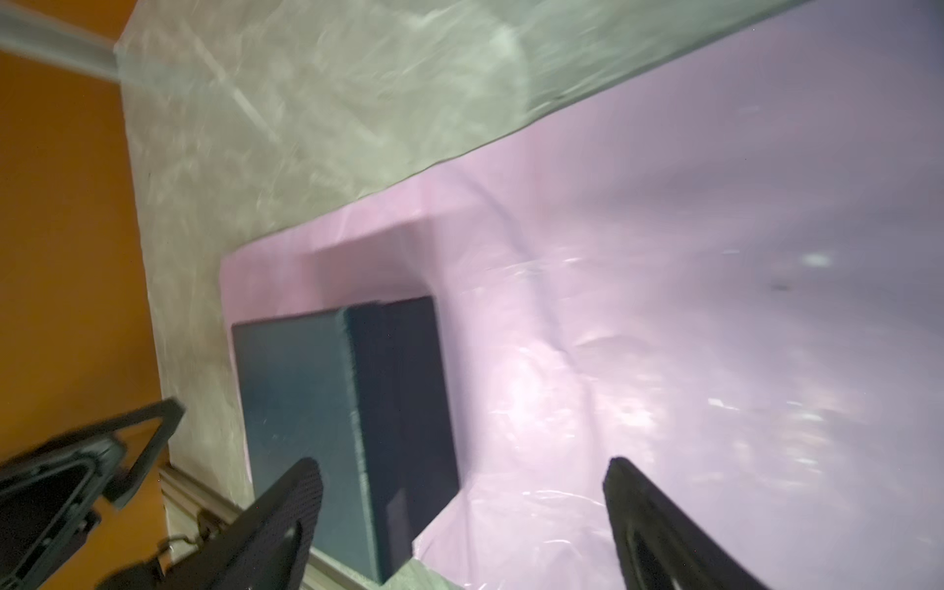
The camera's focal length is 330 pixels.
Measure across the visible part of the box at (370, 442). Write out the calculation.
Real size: about 14.1 cm
Endpoints: (249, 460), (451, 431)
Apparent size = sqrt((451 - 249)^2 + (460 - 431)^2) = 204 px
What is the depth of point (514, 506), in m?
0.204
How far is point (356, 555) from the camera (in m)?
0.171
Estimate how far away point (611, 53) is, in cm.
15.6
